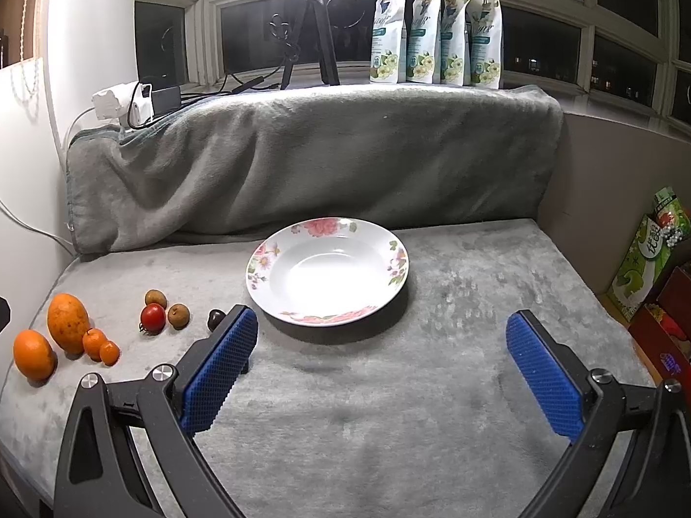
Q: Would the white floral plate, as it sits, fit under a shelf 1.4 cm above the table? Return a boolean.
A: false
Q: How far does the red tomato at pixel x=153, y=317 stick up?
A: It stands 2.3 cm high.
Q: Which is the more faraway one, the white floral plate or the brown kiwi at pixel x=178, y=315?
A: The more distant is the white floral plate.
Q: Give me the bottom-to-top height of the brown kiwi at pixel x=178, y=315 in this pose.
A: Its top is 1.8 cm up.
